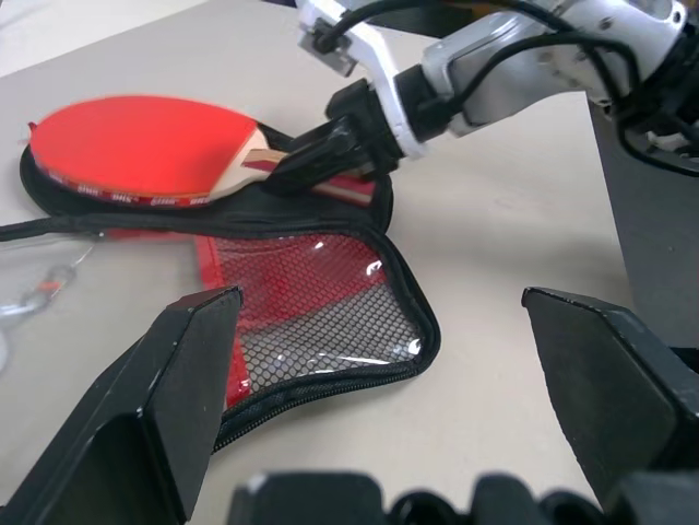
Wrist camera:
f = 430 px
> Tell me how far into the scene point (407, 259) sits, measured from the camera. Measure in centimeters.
29.7
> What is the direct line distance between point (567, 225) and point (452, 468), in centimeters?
23.4
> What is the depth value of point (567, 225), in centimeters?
34.7
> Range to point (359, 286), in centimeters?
26.3
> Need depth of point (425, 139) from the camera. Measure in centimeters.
27.5
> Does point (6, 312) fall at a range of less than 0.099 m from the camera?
no
